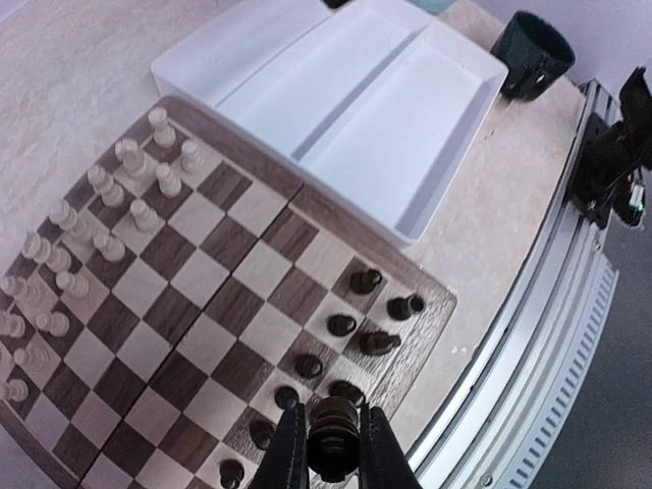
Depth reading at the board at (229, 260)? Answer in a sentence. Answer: Seen from the camera, the board at (229, 260) lies at a depth of 0.231 m.
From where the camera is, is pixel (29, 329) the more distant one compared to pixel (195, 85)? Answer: no
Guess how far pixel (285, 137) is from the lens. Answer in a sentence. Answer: In this image, the depth of pixel (285, 137) is roughly 0.293 m.
